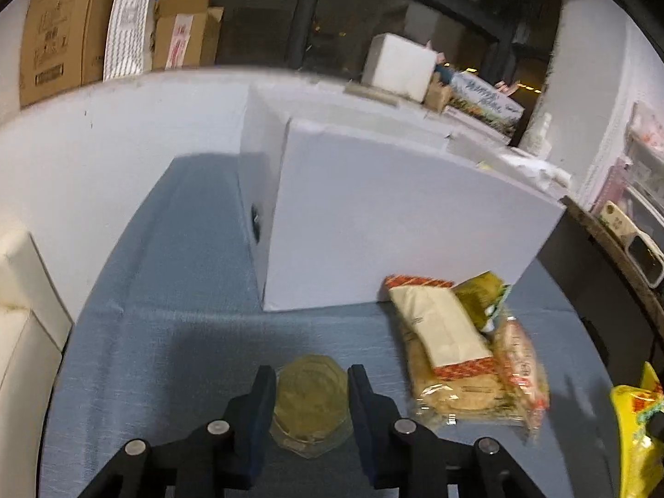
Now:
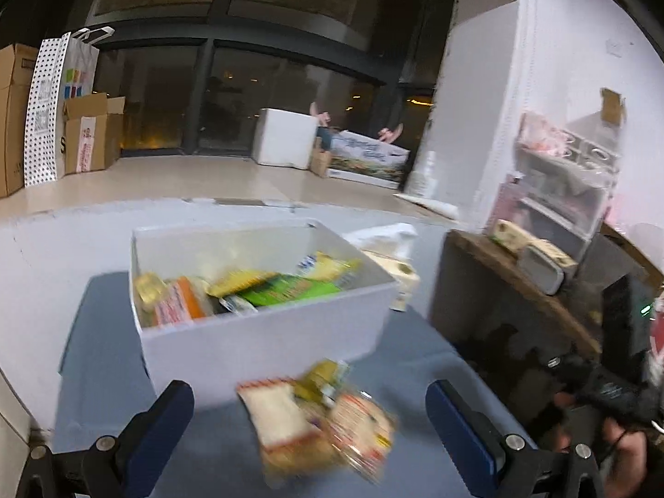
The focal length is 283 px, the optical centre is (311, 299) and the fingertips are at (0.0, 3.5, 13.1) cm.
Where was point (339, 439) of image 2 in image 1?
[513, 375]
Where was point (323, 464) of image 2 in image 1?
[481, 410]
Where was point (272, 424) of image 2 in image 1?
[444, 334]
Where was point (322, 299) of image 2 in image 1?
[509, 181]
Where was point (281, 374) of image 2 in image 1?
[439, 277]
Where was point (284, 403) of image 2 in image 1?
[455, 312]
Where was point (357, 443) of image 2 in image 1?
[530, 384]
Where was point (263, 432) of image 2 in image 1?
[432, 344]
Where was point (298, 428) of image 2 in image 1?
[476, 349]
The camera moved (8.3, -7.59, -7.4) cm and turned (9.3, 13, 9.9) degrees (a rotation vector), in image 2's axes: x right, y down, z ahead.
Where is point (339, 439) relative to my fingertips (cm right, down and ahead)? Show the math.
Same point in image 1: (513, 375)
Lens distortion: too large to triangulate
Estimated depth ≈ 24.4 cm
Right of the camera ≈ 2.6 cm
Down from the camera ≈ 13.2 cm
From the fingertips = (right, down, depth) - fingertips = (2.6, 13.2, 24.4) - (0.0, 3.5, 13.1) = (2.6, 9.7, 11.3) cm
If I closed now, would that point be between the fingertips? no
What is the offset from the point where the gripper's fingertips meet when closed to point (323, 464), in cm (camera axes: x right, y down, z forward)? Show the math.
Same point in image 1: (481, 410)
Lens distortion: too large to triangulate
Estimated depth ≈ 23.3 cm
Right of the camera ≈ 1.1 cm
Down from the camera ≈ 15.4 cm
From the fingertips = (right, down, depth) - fingertips = (1.1, 15.4, 23.3) - (0.0, 3.5, 13.1) = (1.1, 11.9, 10.2) cm
If I closed now, would that point be between the fingertips? no
